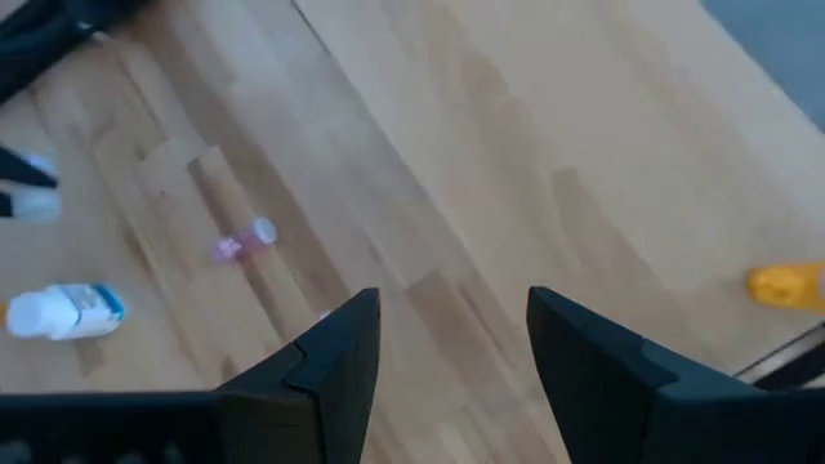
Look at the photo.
(1) If the robot finishes with the white bottle near (67, 311) and moves on to the orange bottle near (786, 285), is its sideways motion in the image to the left or right?
a: right
b: left
Solution: a
(2) If a photographer sorted just the orange bottle near (786, 285) and the white bottle near (67, 311) into near and far layers, would the white bottle near (67, 311) go in the background or the foreground?
a: the background
b: the foreground
Solution: a
(3) In a NumPy image array indexed as img[row, col] with row 0 at the top, is the row index of the white bottle near (67, 311) larger than that of the white cap near (264, 230)?
a: yes
b: no
Solution: a
(4) In a left-right mirrored copy of the photo, which side of the white bottle near (67, 311) is the orange bottle near (786, 285) on, right or left?
a: right
b: left
Solution: b
(5) If the gripper moves right in the camera's view, relative to the white cap near (264, 230) is it heading away from it or toward it?
a: away from it
b: toward it
Solution: a
